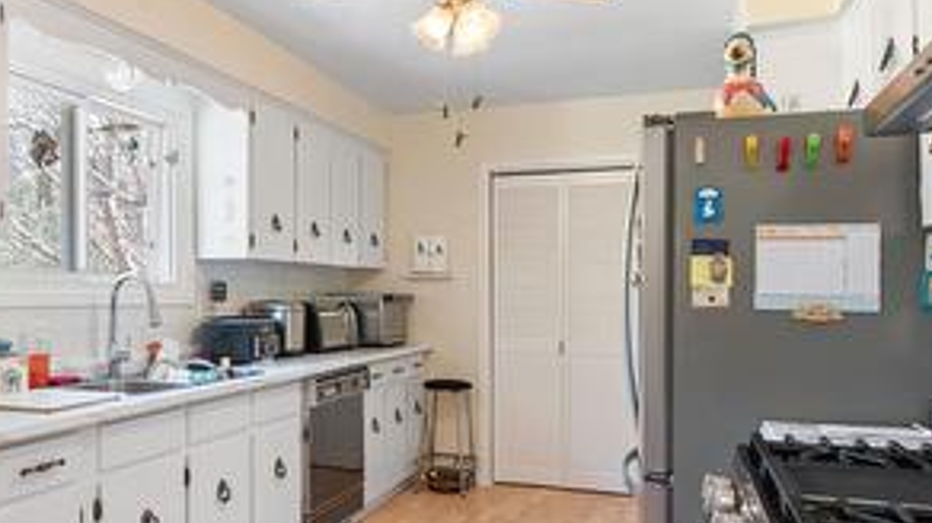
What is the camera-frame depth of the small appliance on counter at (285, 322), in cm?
402.1
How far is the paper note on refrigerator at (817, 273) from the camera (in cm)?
196.2
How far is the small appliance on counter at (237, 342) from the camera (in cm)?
360.7
